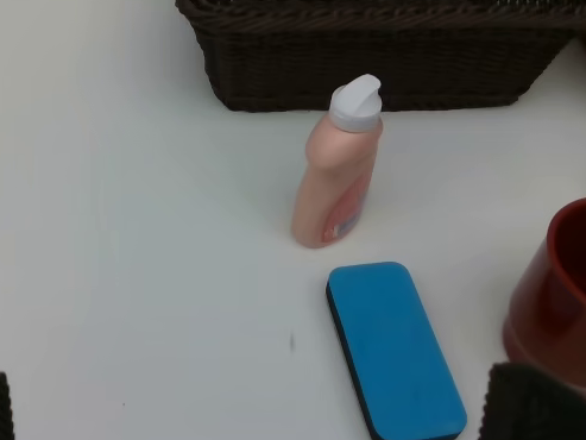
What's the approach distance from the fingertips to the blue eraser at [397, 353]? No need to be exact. 24 cm
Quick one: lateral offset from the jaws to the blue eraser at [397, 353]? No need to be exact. 9 cm right
